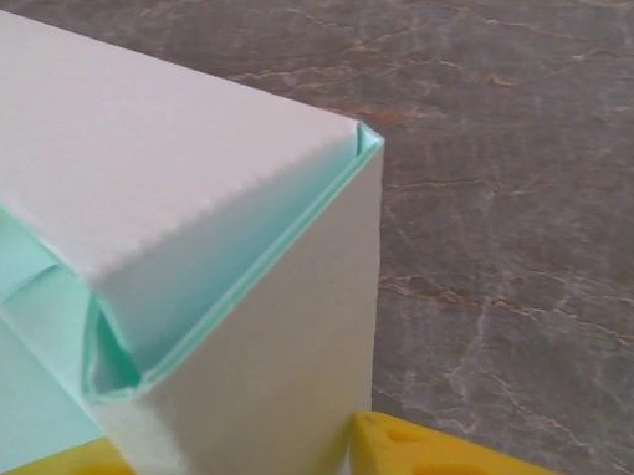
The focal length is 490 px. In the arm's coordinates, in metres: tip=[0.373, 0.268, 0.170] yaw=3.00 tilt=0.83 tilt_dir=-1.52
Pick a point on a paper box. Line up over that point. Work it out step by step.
Paper box: pixel (179, 250)
Where the gripper would land: (281, 432)
Offset right in the picture: about -0.002 m
Offset up in the picture: about 0.019 m
Picture right, in the arm's axes = (cos(yaw), sin(yaw)) = (cos(3.00), sin(3.00)) = (-0.990, 0.141)
Picture up, in the arm's axes = (-sin(yaw), cos(yaw)) = (-0.141, -0.990)
Move = offset right * picture right + offset up * picture up = -0.002 * (-0.990, 0.141) + 0.019 * (-0.141, -0.990) = (-0.001, -0.019) m
Target = tip + move = (0.373, 0.268) + (-0.001, -0.019) = (0.372, 0.249) m
Length of the move = sqrt((-0.001)^2 + (-0.019)^2) = 0.019 m
Lined up before the move (within 0.02 m)? 0.019 < 0.02, so yes
